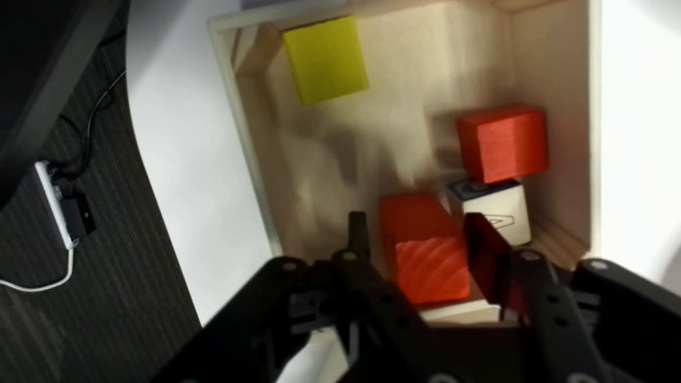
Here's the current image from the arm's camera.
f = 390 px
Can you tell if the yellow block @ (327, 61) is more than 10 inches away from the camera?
no
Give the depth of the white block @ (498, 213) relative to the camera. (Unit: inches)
7.3 inches
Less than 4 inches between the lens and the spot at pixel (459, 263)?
no
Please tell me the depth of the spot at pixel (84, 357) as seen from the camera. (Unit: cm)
119.2 centimetres
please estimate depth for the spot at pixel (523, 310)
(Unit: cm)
9.5 centimetres
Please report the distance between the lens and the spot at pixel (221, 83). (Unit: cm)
19.2 centimetres
